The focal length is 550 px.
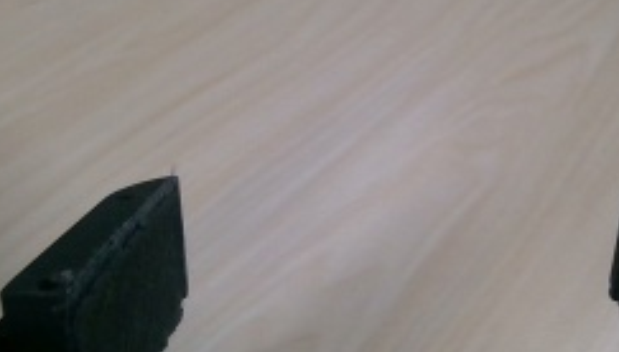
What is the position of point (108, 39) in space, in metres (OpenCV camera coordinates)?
(-0.110, -0.075, 0.313)

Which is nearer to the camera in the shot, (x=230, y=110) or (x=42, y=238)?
(x=42, y=238)

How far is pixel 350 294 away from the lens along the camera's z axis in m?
0.239

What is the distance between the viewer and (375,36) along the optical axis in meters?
0.320

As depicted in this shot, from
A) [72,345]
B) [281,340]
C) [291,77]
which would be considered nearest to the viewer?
[72,345]

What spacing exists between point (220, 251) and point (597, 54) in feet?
0.811

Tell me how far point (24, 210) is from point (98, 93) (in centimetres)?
7.1

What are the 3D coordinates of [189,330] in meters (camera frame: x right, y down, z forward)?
(-0.048, 0.063, 0.230)

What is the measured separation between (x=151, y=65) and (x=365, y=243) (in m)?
0.152

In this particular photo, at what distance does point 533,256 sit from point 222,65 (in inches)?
7.41

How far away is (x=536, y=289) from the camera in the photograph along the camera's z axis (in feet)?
0.791

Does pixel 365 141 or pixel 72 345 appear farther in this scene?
pixel 365 141

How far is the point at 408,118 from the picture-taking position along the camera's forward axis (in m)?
0.289

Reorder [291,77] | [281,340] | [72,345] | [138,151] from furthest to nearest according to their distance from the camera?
1. [291,77]
2. [138,151]
3. [281,340]
4. [72,345]

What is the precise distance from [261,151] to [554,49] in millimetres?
187

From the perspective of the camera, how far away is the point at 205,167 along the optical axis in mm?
271

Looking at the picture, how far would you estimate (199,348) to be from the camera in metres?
0.226

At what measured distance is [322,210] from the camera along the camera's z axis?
260 millimetres

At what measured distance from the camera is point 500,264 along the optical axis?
0.247m

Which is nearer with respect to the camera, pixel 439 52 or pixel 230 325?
pixel 230 325

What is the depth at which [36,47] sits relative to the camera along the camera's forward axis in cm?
30.8

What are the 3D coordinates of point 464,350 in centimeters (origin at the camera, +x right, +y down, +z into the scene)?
(6.5, 7.3, 22.7)

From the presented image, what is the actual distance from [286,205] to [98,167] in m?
0.091
